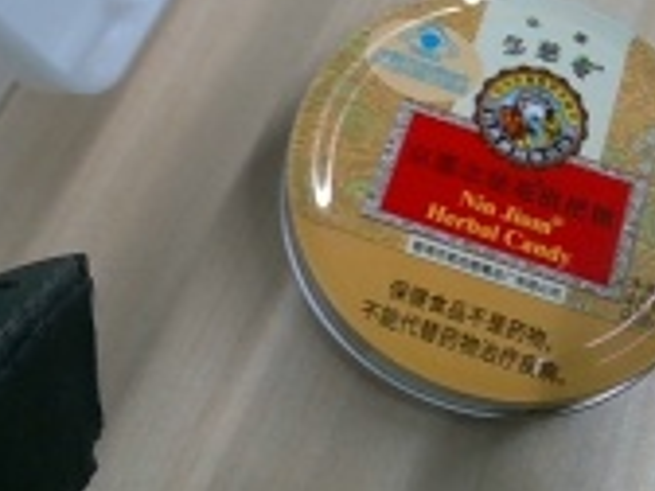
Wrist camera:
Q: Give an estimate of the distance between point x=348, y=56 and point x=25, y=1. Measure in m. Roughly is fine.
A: about 0.06 m
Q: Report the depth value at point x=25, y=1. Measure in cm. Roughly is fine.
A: about 9 cm
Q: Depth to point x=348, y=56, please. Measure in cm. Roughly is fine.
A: about 14 cm
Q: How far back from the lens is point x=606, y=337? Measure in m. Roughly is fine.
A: about 0.12 m
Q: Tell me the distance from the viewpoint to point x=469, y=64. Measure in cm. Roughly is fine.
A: about 14 cm
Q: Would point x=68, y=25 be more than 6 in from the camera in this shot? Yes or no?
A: no
